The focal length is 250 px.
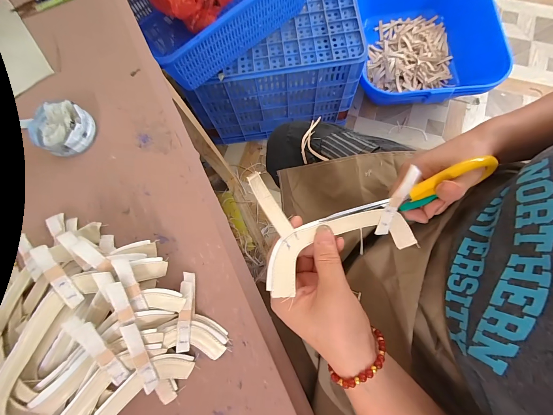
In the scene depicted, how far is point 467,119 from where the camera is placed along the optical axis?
3.491 feet

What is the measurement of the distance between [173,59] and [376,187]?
532 millimetres

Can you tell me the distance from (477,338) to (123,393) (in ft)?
1.038

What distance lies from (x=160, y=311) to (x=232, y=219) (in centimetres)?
74.2

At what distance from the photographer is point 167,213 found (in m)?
0.314

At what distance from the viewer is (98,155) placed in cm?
33.7

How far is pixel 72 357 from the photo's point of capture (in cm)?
22.2

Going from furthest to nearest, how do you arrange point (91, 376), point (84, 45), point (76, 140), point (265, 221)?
point (265, 221), point (84, 45), point (76, 140), point (91, 376)

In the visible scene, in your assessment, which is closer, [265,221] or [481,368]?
[481,368]

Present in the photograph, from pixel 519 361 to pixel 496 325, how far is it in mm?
25

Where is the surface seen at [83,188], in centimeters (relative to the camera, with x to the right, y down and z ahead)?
(-25.1, -2.5, 32.5)

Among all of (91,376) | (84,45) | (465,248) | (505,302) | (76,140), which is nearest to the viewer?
(505,302)

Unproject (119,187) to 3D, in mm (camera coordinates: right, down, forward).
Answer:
(-204, -25, 325)

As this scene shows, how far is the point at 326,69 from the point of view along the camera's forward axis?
2.515 ft

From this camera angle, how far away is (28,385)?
8.59 inches

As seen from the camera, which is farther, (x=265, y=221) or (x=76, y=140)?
(x=265, y=221)

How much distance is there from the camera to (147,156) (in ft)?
1.088

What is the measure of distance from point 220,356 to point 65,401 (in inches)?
5.33

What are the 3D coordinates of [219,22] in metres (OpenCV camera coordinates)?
(-0.133, -0.433, 0.587)

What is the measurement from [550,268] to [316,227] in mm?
163

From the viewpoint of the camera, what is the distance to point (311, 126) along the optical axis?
0.481m

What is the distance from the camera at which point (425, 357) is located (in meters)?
0.294

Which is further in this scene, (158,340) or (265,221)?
(265,221)
